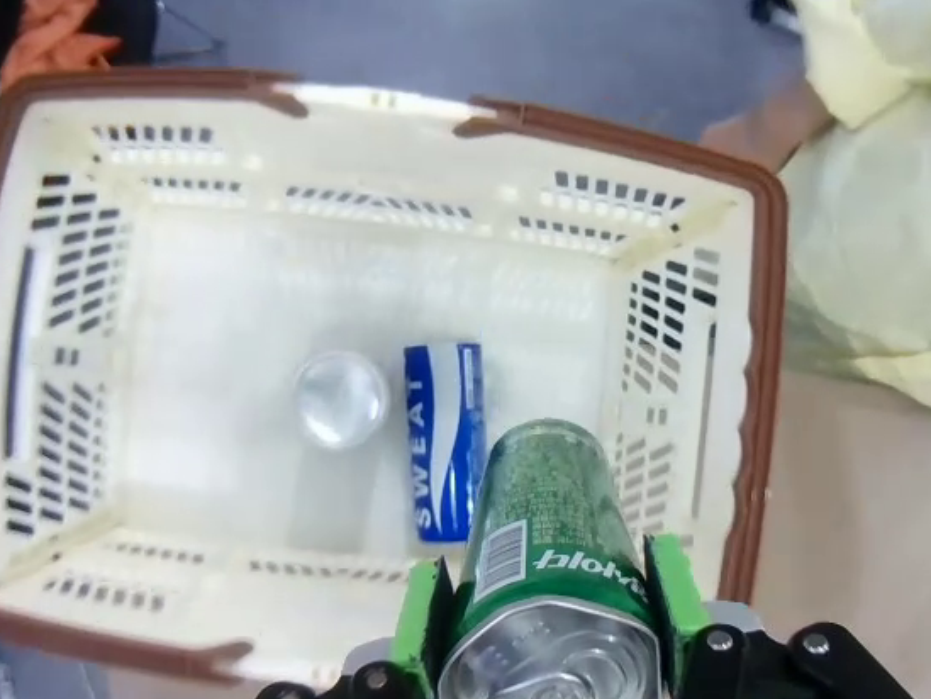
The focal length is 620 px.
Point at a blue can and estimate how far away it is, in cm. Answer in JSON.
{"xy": [443, 436], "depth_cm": 39.1}
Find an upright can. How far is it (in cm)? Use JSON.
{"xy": [341, 397], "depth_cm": 39.6}
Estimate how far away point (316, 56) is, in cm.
104.8
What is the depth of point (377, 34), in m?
1.080
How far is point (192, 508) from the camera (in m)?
0.384
